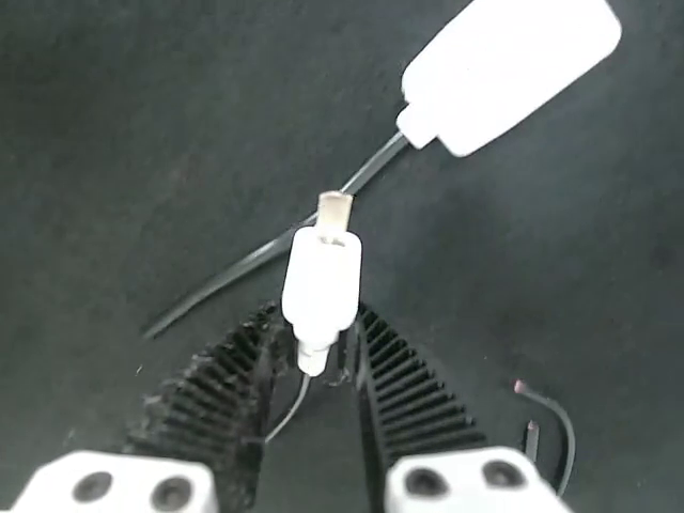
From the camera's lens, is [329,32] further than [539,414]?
No

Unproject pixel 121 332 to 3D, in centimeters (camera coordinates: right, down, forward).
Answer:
(-8.4, 3.3, 19.1)

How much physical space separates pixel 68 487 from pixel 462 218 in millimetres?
132

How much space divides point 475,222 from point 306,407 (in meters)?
0.11

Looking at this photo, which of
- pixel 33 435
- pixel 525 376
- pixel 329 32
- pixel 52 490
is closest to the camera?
pixel 52 490

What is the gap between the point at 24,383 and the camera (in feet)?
0.67

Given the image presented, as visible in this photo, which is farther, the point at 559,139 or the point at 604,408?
the point at 604,408

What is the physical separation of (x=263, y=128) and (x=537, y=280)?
109 millimetres

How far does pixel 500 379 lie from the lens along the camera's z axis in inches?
7.70

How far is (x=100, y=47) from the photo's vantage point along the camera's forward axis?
14.3cm

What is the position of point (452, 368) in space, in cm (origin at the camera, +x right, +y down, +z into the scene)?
(4.6, 4.7, 19.4)

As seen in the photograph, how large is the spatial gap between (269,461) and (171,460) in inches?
6.17

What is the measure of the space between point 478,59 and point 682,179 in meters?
0.08

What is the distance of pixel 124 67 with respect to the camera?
0.477 feet

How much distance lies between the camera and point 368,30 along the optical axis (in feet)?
0.45

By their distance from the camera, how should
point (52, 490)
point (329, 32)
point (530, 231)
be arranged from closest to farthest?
point (52, 490) < point (329, 32) < point (530, 231)

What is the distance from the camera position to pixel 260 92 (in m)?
0.15

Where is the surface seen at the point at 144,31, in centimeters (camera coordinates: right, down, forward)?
(-5.5, -6.3, 14.0)

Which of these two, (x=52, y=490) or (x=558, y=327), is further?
(x=558, y=327)

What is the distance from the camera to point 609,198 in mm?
159

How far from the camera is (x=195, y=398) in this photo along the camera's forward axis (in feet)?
0.30

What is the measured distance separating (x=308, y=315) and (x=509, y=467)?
5.6 centimetres

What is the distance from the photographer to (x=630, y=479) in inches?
8.73
